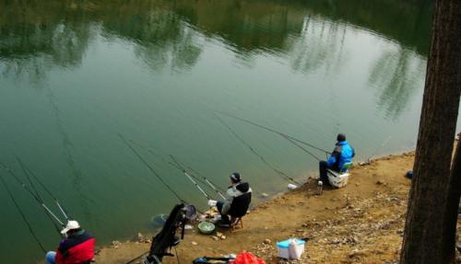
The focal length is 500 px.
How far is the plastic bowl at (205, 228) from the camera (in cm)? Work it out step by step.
Endpoints: (197, 227), (215, 227)
Physical size ≈ 34.4 cm
Apparent size = 215 - 197 = 18 px
Distance = focal length · physical size / apparent size = 500 · 34.4 / 18 = 955.6 cm
